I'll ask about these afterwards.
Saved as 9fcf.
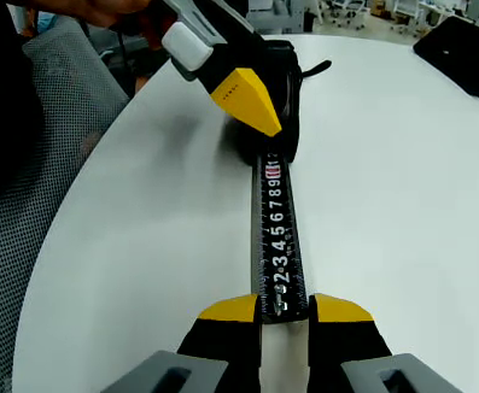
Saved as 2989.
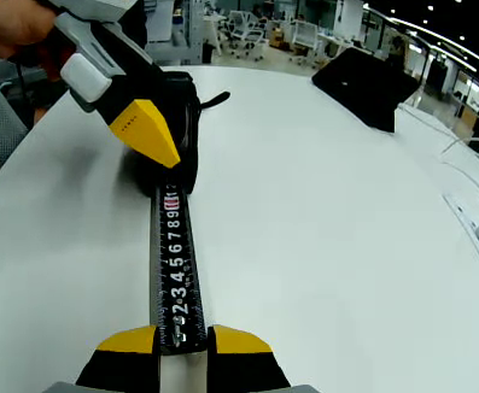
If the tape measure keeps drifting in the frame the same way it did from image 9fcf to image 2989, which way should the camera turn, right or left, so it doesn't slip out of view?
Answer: left
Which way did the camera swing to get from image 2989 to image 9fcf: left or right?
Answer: left
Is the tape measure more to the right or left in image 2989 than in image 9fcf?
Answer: left
